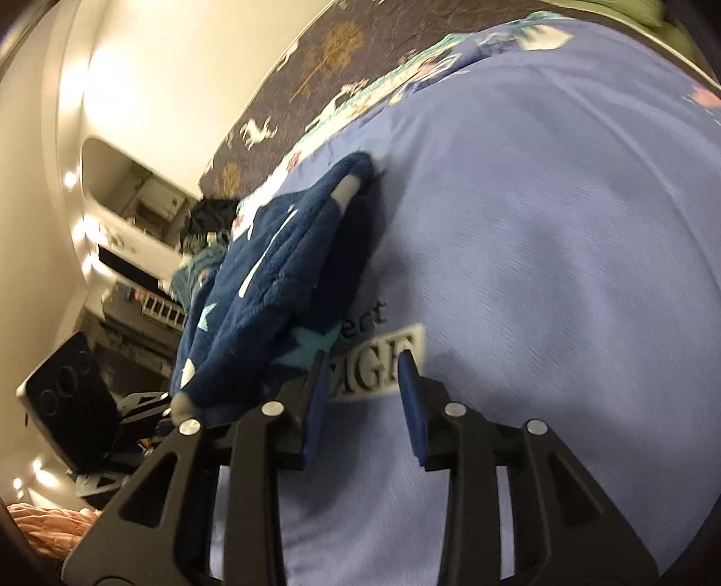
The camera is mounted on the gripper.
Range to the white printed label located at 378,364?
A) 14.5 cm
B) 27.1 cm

A)

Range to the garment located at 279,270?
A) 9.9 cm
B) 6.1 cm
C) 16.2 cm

C)

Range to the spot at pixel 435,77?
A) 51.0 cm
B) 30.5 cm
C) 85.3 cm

B)

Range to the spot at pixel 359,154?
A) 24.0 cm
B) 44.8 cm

A)

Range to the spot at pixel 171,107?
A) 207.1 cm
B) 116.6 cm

B)

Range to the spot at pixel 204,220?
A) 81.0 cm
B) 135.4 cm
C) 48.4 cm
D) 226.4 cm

B)

